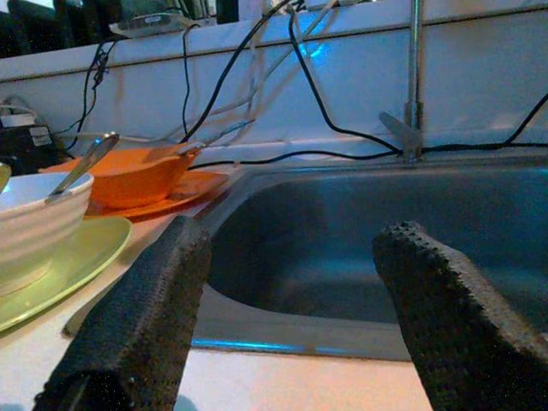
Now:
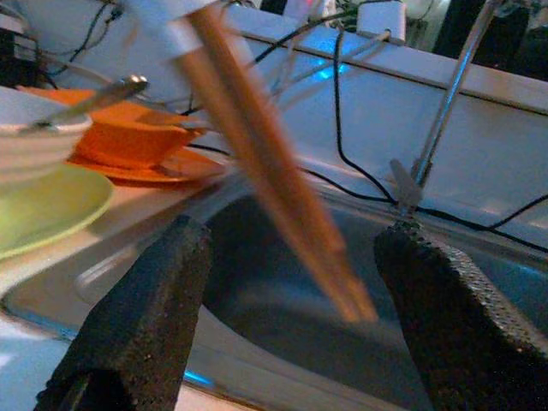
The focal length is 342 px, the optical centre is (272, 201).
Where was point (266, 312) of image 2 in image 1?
[311, 291]
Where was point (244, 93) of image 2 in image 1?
moved
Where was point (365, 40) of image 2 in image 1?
[316, 13]
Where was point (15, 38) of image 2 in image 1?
[30, 130]
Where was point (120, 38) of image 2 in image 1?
[110, 96]
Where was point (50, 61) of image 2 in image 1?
[63, 138]
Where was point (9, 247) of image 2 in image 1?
[59, 292]
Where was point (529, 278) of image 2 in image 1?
out of view
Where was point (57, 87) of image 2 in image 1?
[74, 157]
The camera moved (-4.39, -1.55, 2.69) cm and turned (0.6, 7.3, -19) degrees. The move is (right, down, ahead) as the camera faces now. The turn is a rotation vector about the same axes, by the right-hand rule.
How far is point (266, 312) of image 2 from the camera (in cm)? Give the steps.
Match in image 1: (311, 291)
Lens distortion: small
Without the rotation = (311, 291) rotated by (-0.6, -7.3, 19) degrees = (236, 295)
Parallax in x = 236 - 266 = -30 px
Pixels from centre = 236 - 272 = -36 px
Depth = (focal length * move right - pixels from centre * move ahead) / parallax = (342 * (-4.39) - (-36) * 2.69) / (-30) = (-1501.38 - (-96.84)) / (-30) = -1404.54 / (-30) = 46.8 cm
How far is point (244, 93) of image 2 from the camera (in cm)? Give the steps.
Match in image 1: it moved, so can't triangulate
Depth ≈ 6.9 cm
